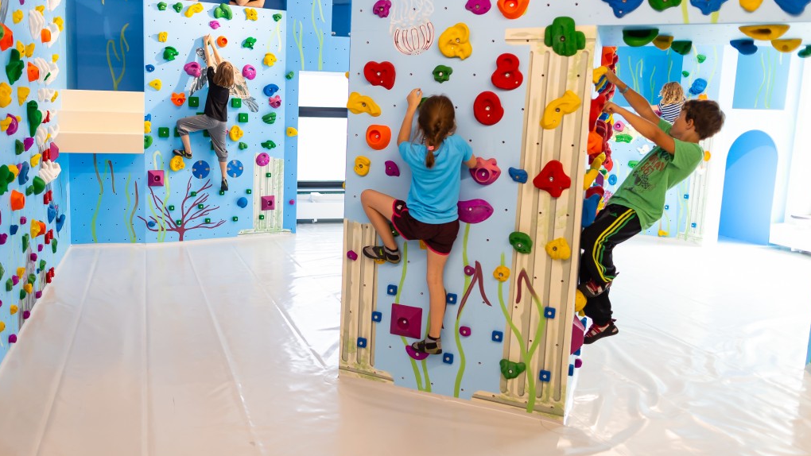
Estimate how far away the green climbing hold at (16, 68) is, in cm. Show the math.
Opposite edges: (19, 52), (9, 83)
Physical size ~ 16.7 cm
Size in the image = sqrt((19 - 9)**2 + (83 - 52)**2) = 33 px
Focal length ~ 670 px
Depth = focal length * physical size / size in the image = 670 * 16.7 / 33 = 339.1 cm
